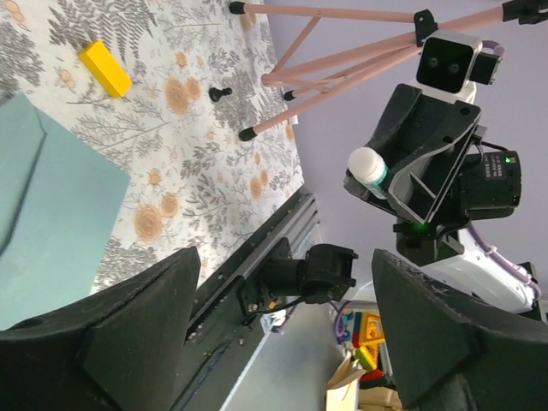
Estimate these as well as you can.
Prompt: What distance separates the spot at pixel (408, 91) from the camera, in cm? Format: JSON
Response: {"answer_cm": 30}

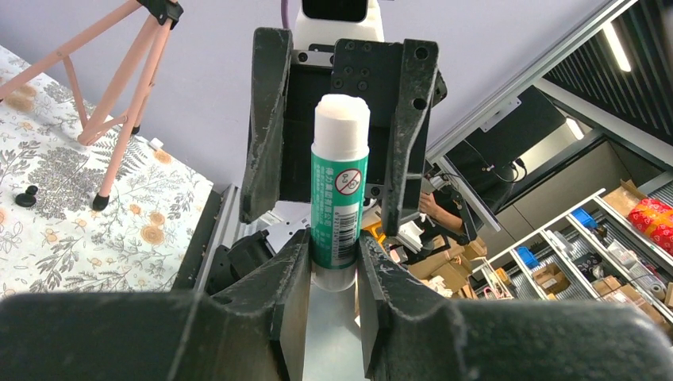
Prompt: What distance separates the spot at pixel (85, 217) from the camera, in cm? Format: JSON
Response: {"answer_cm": 51}

